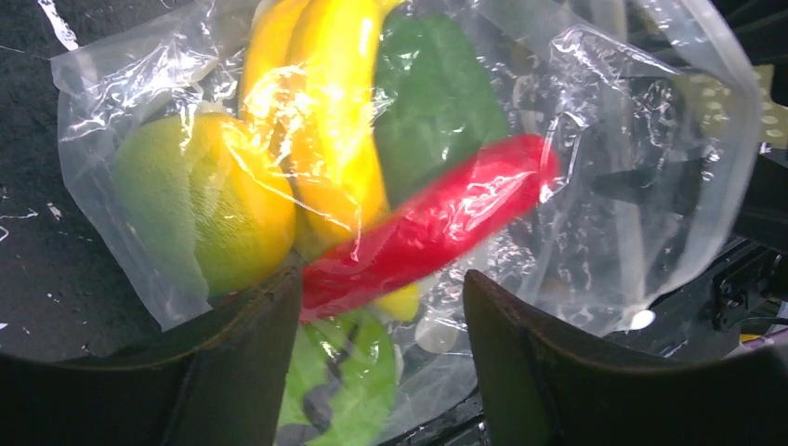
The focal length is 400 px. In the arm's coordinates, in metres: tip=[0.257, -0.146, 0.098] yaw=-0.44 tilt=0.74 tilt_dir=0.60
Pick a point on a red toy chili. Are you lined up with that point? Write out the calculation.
Red toy chili: pixel (485, 192)
Going straight down, the gripper lands at: (380, 274)
Offset right in the picture ≈ 0.034 m
Offset up in the picture ≈ 0.031 m
Picture right, in the arm's axes = (cos(yaw), sin(yaw)) = (cos(-0.44), sin(-0.44)) = (0.905, -0.426)
Picture up, in the arm's axes = (-sin(yaw), cos(yaw)) = (0.426, 0.905)
Move = offset right × picture right + offset up × picture up = 0.034 × (0.905, -0.426) + 0.031 × (0.426, 0.905) = (0.044, 0.014) m
Goal = tip + move = (0.257, -0.146) + (0.044, 0.014) = (0.301, -0.132) m
Length of the move = √(0.044² + 0.014²) = 0.046 m
Lined up (within 0.02 m)? 0.046 ≥ 0.02, so no
